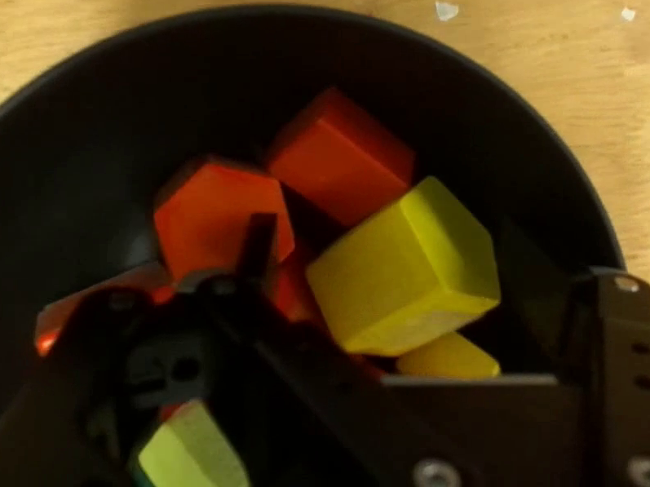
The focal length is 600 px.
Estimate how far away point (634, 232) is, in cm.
21.1
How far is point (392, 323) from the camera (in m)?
0.156
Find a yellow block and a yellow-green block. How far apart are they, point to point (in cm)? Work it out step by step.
Yellow block: at (403, 280), depth ~ 15.5 cm
Yellow-green block: at (188, 457), depth ~ 15.1 cm
Difference across the image ~ 7.0 cm
Depth difference = 15.5 - 15.1 = 0.4 cm
Distance = sqrt(difference across the image**2 + depth difference**2) = sqrt(7.0**2 + 0.4**2) = 7.0 cm
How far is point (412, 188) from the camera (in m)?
0.164
